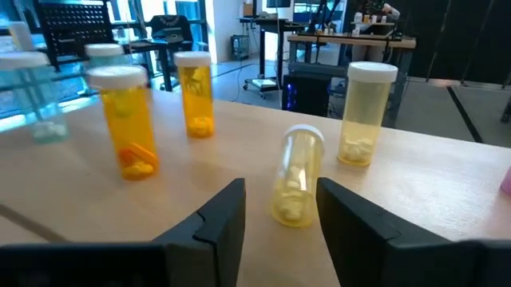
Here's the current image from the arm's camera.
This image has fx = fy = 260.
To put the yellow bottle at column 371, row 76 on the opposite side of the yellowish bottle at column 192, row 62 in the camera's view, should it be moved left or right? left
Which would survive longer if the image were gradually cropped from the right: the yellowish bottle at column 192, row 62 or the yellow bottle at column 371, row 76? the yellowish bottle
